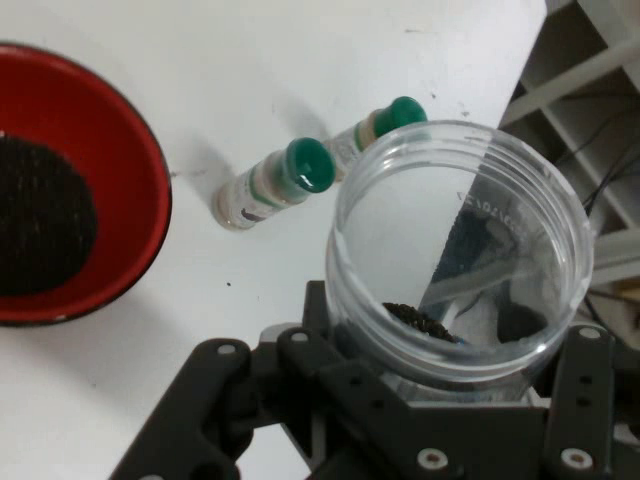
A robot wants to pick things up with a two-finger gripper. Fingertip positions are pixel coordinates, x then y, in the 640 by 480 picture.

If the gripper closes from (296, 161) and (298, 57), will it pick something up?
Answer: No

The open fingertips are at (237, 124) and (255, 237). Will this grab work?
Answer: No

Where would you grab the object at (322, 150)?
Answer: [[263, 139], [308, 218]]

